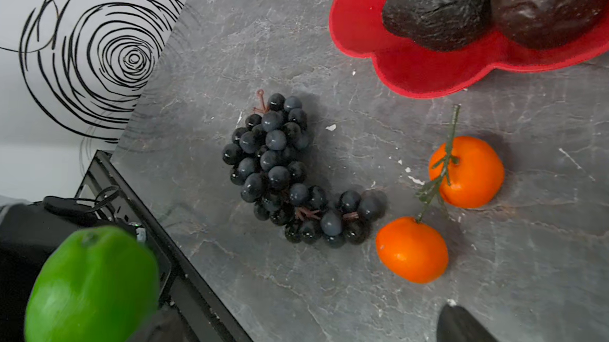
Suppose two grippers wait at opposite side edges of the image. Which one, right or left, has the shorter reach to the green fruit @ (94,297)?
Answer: Left
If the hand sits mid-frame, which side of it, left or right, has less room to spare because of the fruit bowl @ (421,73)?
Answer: Right
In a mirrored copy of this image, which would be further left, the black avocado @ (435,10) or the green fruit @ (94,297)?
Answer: The black avocado
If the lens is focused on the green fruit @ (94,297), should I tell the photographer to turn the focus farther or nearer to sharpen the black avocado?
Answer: Farther
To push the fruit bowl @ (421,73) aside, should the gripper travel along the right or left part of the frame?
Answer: Right
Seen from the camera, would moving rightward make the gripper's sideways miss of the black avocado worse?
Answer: No
